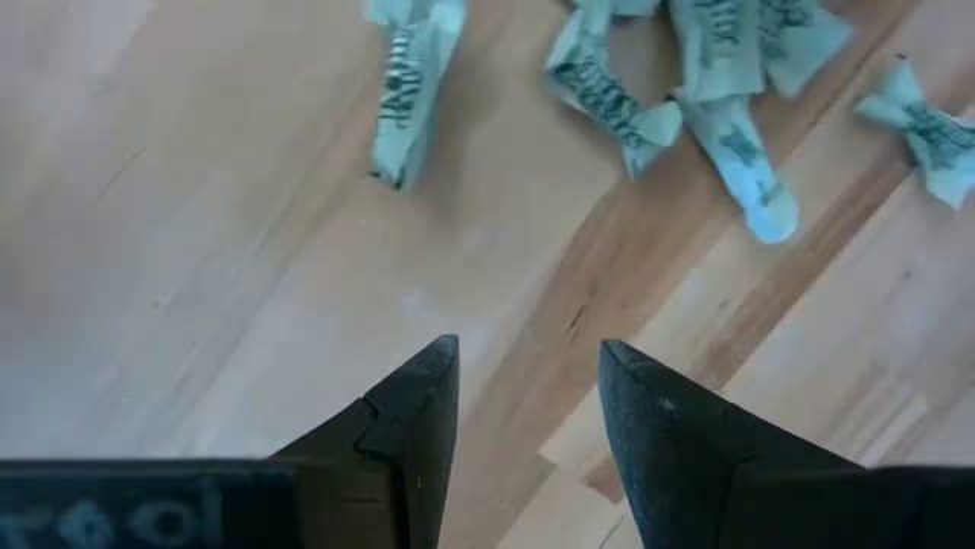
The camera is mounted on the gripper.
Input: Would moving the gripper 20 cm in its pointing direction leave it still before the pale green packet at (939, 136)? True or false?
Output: false
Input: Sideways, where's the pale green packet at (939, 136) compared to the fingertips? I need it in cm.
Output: Something like 14.6 cm to the right.
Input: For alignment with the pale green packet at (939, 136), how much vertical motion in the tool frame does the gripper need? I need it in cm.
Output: It's 4.4 cm up.
